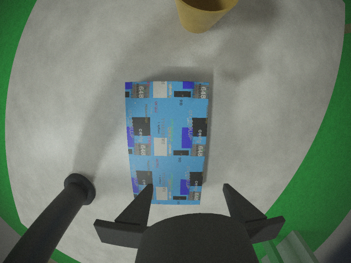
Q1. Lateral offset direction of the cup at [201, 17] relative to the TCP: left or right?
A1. right

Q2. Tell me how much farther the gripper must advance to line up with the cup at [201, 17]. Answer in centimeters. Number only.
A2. 8.7

